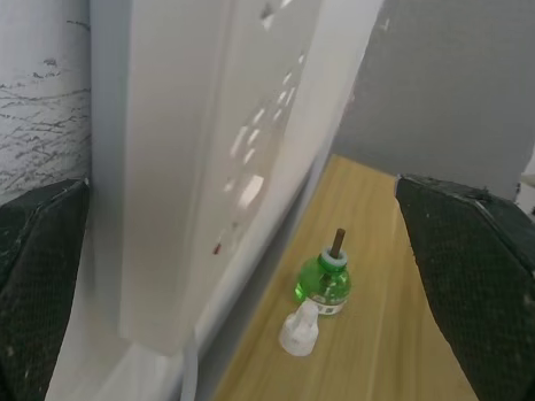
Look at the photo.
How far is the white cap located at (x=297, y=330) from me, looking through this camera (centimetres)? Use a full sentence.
The range from the camera to the white cap located at (x=297, y=330) is 32.0 cm.
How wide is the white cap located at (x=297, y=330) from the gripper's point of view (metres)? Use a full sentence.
The real-world width of the white cap located at (x=297, y=330) is close to 0.024 m.
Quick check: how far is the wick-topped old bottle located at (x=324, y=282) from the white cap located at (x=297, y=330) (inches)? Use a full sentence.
Measured in 3D, the distance from the wick-topped old bottle located at (x=324, y=282) to the white cap located at (x=297, y=330) is 2.0 in.
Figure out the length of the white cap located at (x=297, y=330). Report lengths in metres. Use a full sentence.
Physically, the white cap located at (x=297, y=330) is about 0.039 m in length.
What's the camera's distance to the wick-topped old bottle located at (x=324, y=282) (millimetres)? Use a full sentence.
The camera sees the wick-topped old bottle located at (x=324, y=282) at a depth of 357 mm.
